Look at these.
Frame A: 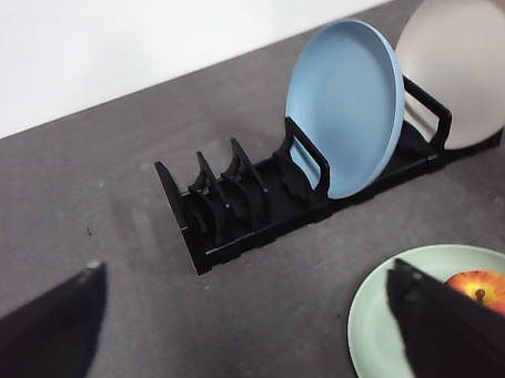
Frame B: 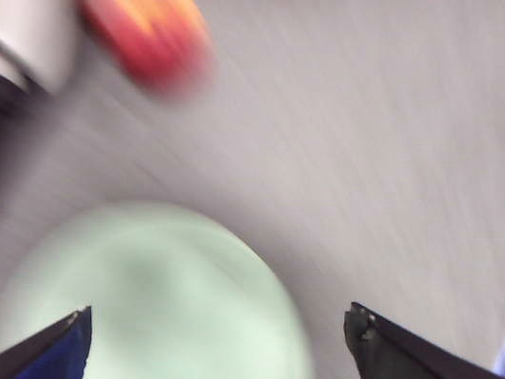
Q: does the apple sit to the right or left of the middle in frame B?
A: left
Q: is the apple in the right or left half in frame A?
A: right
